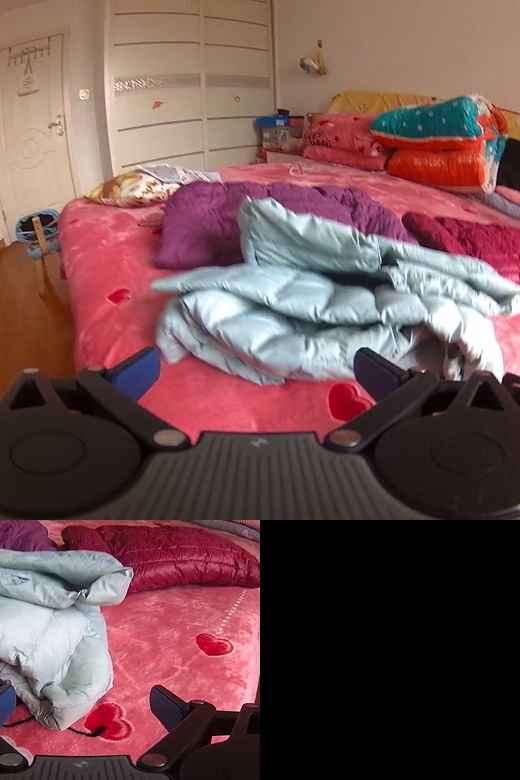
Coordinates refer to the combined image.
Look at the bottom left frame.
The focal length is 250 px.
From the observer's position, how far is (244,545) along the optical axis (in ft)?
2.87

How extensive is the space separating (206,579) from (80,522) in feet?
2.24

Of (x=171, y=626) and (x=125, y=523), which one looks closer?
(x=171, y=626)

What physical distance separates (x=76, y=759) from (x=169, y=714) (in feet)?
0.20

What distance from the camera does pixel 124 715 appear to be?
22.5 cm

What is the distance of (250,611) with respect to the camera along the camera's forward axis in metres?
0.43

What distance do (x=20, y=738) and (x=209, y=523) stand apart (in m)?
1.24

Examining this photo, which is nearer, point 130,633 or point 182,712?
point 182,712

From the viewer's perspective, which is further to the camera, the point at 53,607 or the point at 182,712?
the point at 53,607

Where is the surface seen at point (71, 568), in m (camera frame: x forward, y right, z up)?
(0.235, -0.059, 0.084)

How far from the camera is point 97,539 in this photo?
1.429ft

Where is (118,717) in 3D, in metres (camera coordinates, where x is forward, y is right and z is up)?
(0.222, -0.010, -0.063)

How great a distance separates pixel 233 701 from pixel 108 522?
887 millimetres

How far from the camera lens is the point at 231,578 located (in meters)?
0.45

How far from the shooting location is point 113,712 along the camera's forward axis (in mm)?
226

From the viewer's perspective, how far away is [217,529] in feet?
3.50

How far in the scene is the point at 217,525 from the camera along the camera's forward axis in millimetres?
1053
